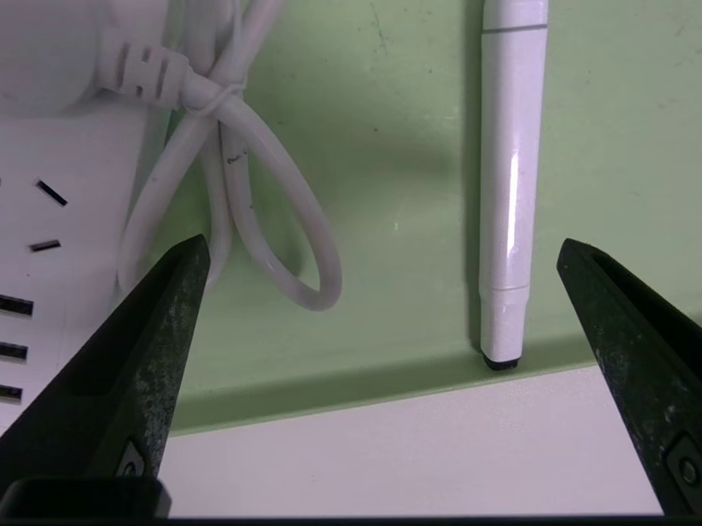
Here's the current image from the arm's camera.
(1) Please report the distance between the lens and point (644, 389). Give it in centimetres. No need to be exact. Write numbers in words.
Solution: Nine centimetres
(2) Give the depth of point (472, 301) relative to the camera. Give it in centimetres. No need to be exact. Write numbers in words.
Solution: Eighteen centimetres
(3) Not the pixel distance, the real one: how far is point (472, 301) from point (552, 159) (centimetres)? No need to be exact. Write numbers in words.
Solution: Six centimetres
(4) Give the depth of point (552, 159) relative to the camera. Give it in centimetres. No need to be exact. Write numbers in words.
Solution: Sixteen centimetres
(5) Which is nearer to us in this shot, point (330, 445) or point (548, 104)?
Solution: Point (548, 104)
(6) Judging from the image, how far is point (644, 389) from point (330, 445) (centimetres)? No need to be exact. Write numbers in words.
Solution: Fourteen centimetres
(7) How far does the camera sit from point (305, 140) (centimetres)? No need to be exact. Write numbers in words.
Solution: Fourteen centimetres
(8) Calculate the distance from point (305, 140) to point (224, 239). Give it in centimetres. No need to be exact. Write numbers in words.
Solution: Four centimetres
